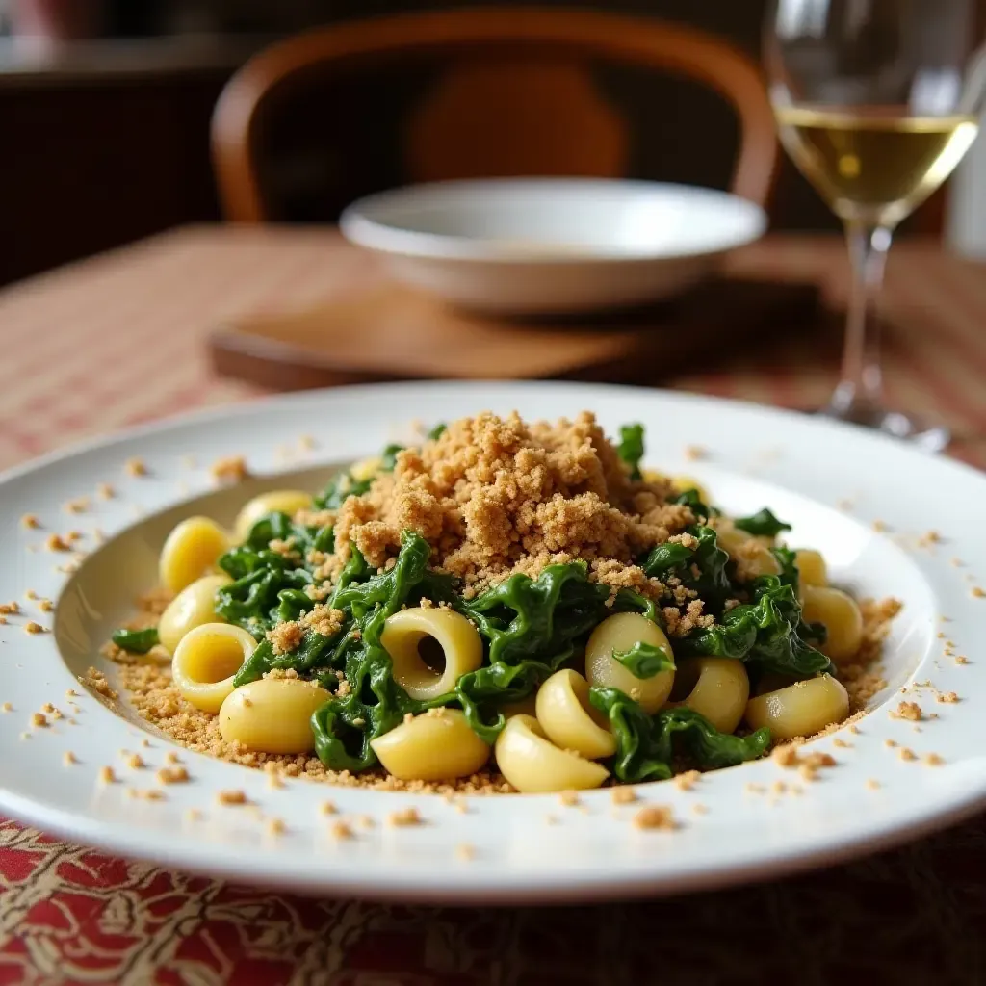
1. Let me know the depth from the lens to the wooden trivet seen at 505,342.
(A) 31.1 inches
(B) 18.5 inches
A
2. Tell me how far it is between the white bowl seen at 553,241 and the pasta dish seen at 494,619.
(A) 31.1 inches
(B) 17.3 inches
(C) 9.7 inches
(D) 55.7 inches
B
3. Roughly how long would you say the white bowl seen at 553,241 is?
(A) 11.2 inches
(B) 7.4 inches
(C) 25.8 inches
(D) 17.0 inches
B
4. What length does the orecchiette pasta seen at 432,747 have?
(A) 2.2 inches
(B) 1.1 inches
B
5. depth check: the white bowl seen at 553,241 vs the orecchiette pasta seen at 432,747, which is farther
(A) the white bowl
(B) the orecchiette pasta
A
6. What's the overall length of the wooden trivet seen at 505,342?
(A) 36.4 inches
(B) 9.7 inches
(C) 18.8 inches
B
